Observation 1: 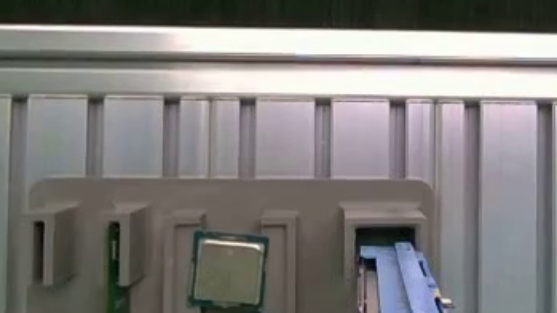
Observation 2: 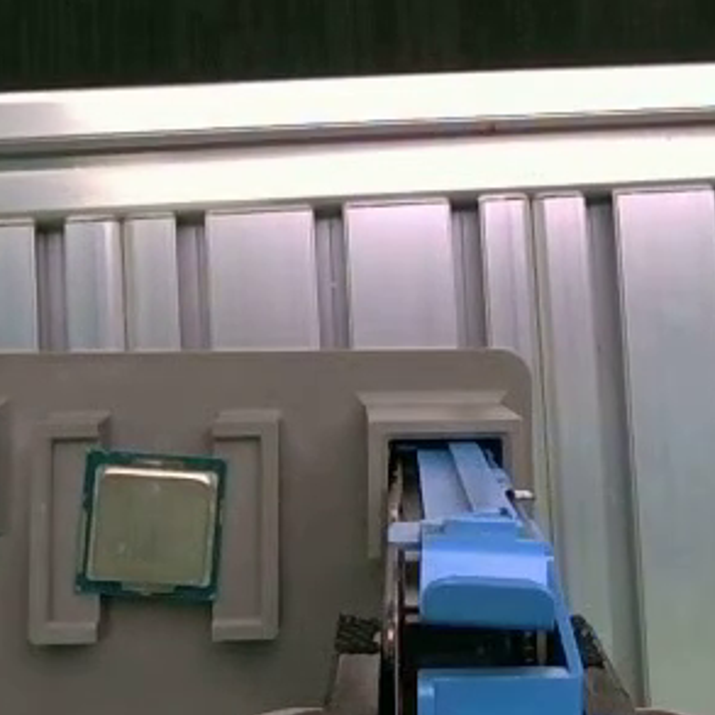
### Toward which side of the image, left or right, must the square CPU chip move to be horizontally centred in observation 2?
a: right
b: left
a: right

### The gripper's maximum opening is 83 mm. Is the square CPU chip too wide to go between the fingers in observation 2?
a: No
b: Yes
a: No

